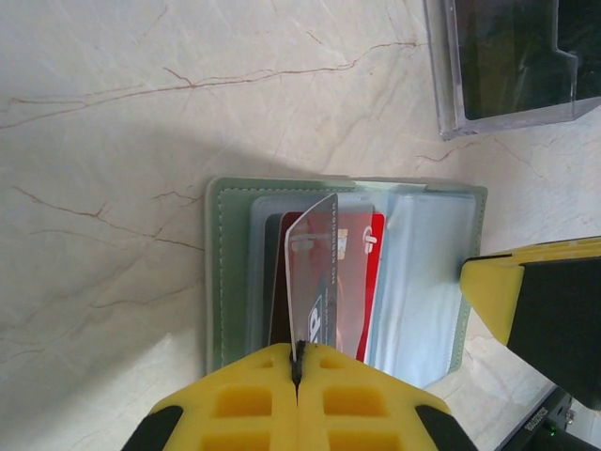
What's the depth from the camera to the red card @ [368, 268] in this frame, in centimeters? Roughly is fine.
Around 14 cm.
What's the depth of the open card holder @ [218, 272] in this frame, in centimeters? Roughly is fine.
Around 11 cm.
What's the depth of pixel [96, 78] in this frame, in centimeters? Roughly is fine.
Around 8 cm.
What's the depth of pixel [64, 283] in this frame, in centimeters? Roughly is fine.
Around 8 cm.
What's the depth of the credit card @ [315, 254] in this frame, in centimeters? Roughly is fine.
Around 11 cm.
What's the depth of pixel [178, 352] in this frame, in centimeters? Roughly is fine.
Around 10 cm.
